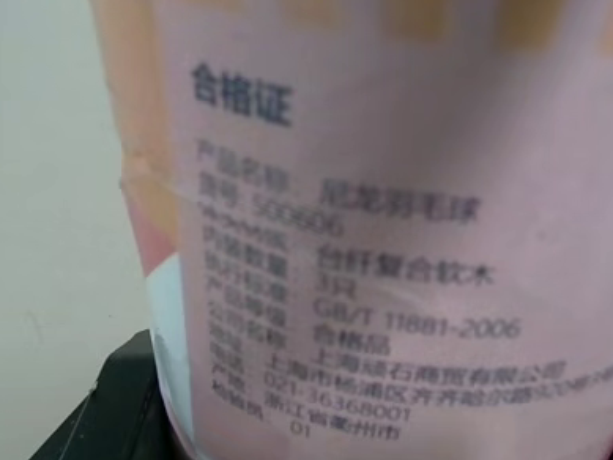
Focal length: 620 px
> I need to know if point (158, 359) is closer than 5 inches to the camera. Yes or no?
yes
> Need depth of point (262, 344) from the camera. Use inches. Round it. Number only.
2
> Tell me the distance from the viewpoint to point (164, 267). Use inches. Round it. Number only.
2
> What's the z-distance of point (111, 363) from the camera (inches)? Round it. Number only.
3
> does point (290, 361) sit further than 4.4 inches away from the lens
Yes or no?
no
